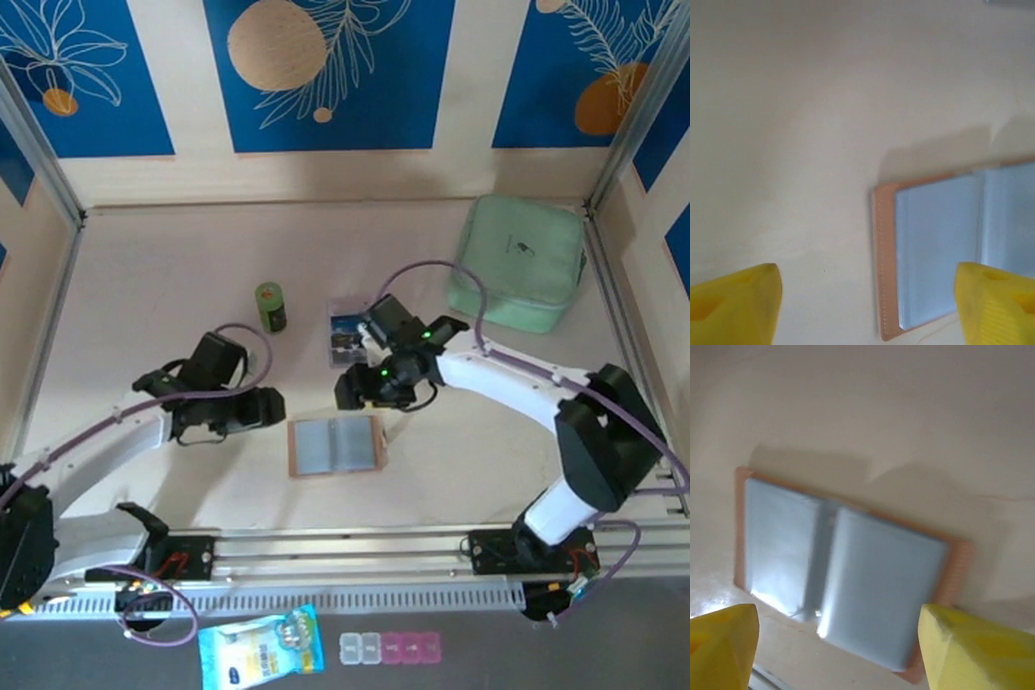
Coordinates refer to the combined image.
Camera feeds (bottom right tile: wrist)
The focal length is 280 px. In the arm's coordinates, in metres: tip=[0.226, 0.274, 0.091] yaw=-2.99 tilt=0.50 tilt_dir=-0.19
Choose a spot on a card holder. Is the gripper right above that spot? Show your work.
Card holder: pixel (836, 568)
Where the gripper would land: (897, 545)
Error right in the image ≈ -0.037 m
Error up in the image ≈ -0.023 m
Image right, in the arm's axes = (cos(yaw), sin(yaw)) = (cos(-2.99), sin(-2.99)) = (-0.989, -0.151)
Image up, in the arm's axes = (-sin(yaw), cos(yaw)) = (0.151, -0.989)
Move = error right · image right + error up · image up = -0.037 · (-0.989, -0.151) + (-0.023) · (0.151, -0.989) = (0.033, 0.028) m
Goal = tip + move = (0.226, 0.274) + (0.033, 0.028) = (0.259, 0.302) m
Distance to move = √(0.033² + 0.028²) = 0.043 m
Lined up (within 0.02 m)? 0.043 ≥ 0.02, so no
